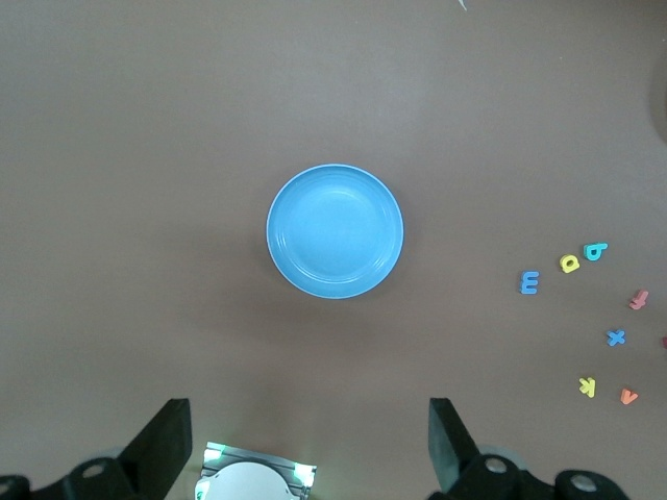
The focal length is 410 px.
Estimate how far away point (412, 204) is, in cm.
59.9
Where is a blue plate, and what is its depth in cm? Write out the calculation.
Pixel: (335, 224)
Edge pixels: (267, 231), (402, 231)
Size in the image = 402 - 267 = 135 px
Real size ≈ 19.6 cm
Depth = focal length · real size / size in the image = 410 · 19.6 / 135 = 59.5 cm
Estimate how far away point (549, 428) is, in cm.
69.1
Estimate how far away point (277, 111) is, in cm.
56.7
